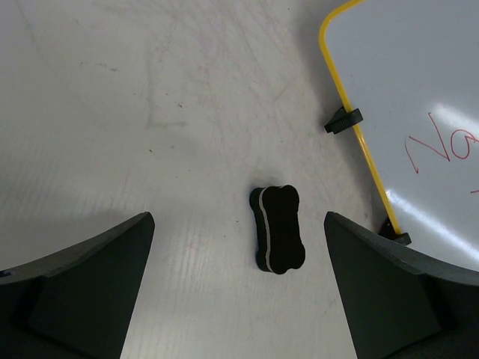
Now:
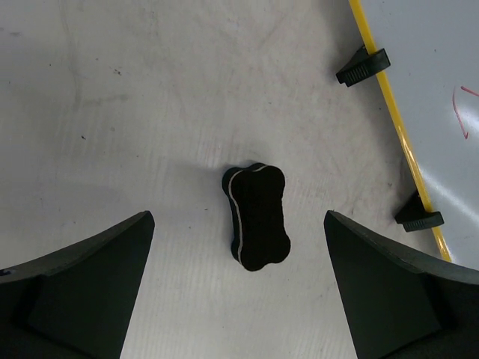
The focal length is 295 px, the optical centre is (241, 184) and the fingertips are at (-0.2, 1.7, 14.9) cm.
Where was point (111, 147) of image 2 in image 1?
[170, 161]
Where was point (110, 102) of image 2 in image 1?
[173, 126]
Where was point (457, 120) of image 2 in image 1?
[410, 160]
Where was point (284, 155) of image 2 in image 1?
[292, 183]
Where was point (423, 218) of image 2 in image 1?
[394, 239]
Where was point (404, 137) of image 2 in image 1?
[375, 173]
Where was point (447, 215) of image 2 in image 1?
[413, 235]
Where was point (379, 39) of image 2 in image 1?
[353, 102]
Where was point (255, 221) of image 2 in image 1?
[280, 229]
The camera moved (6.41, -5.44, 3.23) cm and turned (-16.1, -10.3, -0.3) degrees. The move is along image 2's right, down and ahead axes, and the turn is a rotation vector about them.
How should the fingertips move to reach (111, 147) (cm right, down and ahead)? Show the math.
Same point in image 1: (170, 161)
Lens distortion: small
Without the rotation = (170, 161) rotated by (16.1, 10.3, 0.3) degrees = (222, 75)
Disparity in x = 222 - 111 = 111 px
Pixels from centre = 222 - 241 = -19 px
Depth = (focal length * move right - pixels from centre * move ahead) / disparity = (295 * 6.41 - (-19) * 3.23) / 111 = (1890.95 - (-61.37)) / 111 = 1952.32 / 111 = 17.6 cm
Right of the camera = (x - centre x) * depth / focal length = (111 - 241) * 17.6 / 295 = -7.8 cm
Down from the camera = (y - centre y) * depth / focal length = (147 - 184) * 17.6 / 295 = -2.2 cm
From the fingertips = (right, down, depth) - fingertips = (-7.8, -2.2, 17.6) - (-0.2, 1.7, 14.9) = (-7.6, -3.9, 2.7) cm
Would closing now pinch that exact spot? no
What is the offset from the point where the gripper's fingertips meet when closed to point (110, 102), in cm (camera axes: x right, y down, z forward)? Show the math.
Same point in image 1: (173, 126)
Lens distortion: small
Without the rotation = (173, 126) rotated by (16.1, 10.3, 0.3) degrees = (224, 35)
Disparity in x = 224 - 110 = 114 px
Pixels from centre = 224 - 241 = -17 px
Depth = (focal length * move right - pixels from centre * move ahead) / disparity = (295 * 6.41 - (-17) * 3.23) / 114 = (1890.95 - (-54.91)) / 114 = 1945.86 / 114 = 17.1 cm
Right of the camera = (x - centre x) * depth / focal length = (110 - 241) * 17.1 / 295 = -7.6 cm
Down from the camera = (y - centre y) * depth / focal length = (102 - 184) * 17.1 / 295 = -4.8 cm
From the fingertips = (right, down, depth) - fingertips = (-7.6, -4.8, 17.1) - (-0.2, 1.7, 14.9) = (-7.4, -6.5, 2.2) cm
Would closing now pinch that exact spot? no
